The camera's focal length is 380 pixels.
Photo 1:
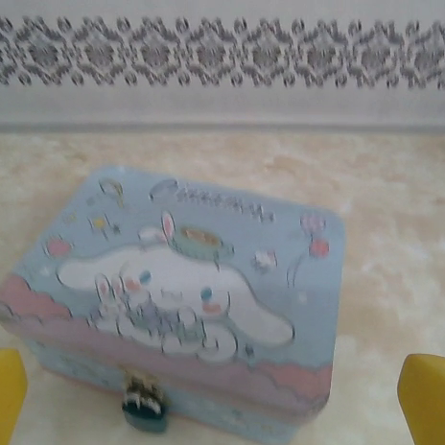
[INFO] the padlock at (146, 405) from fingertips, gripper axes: 0.03 m left, 0.10 m down, 0.07 m forward
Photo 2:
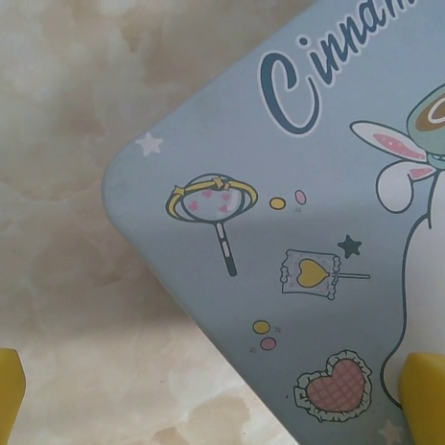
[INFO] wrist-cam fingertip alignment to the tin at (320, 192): 0.03 m right, 0.04 m up
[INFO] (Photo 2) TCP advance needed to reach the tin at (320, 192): 0.02 m
